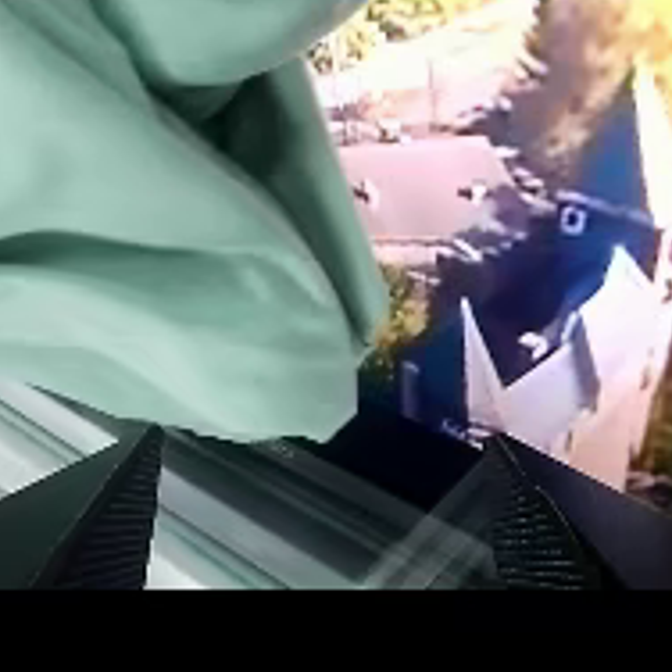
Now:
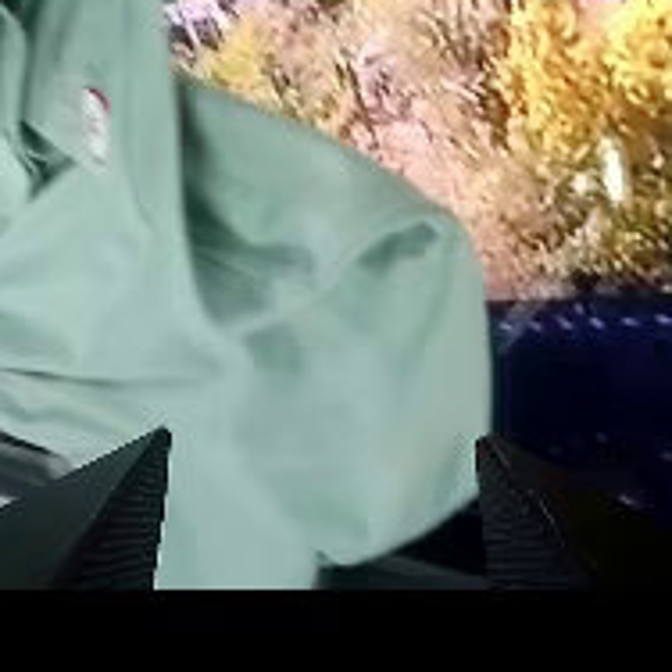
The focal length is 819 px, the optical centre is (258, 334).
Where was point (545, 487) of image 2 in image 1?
on the gripper
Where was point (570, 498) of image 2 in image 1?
on the gripper
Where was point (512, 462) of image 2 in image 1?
on the gripper
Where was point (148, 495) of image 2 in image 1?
on the gripper
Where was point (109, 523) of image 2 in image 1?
on the gripper
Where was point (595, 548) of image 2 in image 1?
on the gripper
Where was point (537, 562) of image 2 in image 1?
on the gripper
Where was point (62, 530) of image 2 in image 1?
on the gripper
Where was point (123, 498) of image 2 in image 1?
on the gripper
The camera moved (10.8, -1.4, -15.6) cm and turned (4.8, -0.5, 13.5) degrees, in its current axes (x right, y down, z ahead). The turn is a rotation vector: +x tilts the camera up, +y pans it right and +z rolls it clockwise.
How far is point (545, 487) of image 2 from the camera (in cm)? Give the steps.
Same point in image 1: it moves with the camera, so can't triangulate
Estimated depth ≈ 13.4 cm
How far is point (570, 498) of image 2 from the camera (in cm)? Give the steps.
Same point in image 1: it moves with the camera, so can't triangulate
Estimated depth ≈ 12.8 cm
